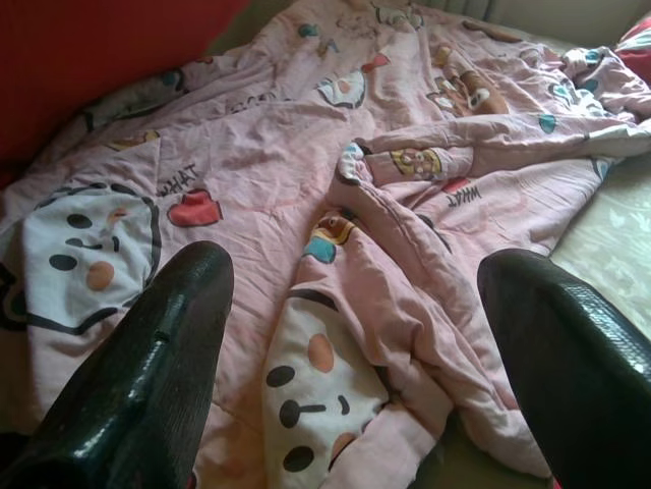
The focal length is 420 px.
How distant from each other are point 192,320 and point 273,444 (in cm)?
27.6

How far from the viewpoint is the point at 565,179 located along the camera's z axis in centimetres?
63.3

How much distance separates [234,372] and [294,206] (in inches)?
9.59

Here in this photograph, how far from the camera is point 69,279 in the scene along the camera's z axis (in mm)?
402

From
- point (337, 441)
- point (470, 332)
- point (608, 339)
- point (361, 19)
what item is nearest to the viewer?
point (608, 339)

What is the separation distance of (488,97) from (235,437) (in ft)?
2.567

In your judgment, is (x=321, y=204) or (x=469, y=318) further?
(x=321, y=204)

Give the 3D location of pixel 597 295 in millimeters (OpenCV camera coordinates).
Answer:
(48, 9, 70)

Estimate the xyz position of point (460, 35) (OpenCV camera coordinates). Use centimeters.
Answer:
(37.8, -57.6, 110.6)

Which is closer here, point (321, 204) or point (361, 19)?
point (321, 204)

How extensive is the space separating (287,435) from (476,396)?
157 millimetres

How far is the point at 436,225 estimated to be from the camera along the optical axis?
1.786 ft

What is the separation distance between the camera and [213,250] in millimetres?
98

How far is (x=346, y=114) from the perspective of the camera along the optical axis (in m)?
0.717

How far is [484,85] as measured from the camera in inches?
33.80

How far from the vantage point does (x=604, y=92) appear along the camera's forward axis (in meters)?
0.918

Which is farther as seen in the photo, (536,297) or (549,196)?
(549,196)

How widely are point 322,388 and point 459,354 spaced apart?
123mm

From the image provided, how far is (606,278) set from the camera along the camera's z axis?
0.546 meters

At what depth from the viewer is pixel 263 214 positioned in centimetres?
52.7

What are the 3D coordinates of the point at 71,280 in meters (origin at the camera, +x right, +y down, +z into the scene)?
(-0.248, 0.035, 0.402)

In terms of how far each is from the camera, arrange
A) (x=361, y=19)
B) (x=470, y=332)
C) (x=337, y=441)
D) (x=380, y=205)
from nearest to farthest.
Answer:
(x=337, y=441) → (x=470, y=332) → (x=380, y=205) → (x=361, y=19)

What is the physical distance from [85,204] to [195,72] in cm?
38.5
